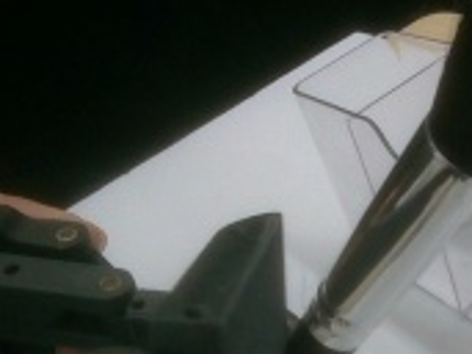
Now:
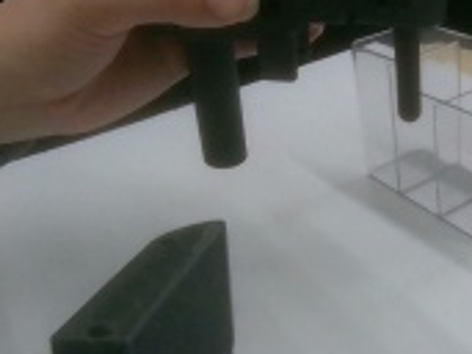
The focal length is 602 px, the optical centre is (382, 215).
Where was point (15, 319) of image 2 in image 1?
out of view
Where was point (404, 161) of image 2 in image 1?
hidden
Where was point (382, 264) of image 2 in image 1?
out of view
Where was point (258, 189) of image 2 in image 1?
hidden
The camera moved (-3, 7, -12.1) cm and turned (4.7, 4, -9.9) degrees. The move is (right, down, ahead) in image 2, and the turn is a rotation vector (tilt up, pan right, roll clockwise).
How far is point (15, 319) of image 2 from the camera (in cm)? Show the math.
Same point in image 1: out of view, so can't triangulate
Depth by eye ~ 34.8 cm
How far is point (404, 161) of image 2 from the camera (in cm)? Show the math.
Same point in image 1: hidden, so can't triangulate
Depth by eye ~ 40.1 cm
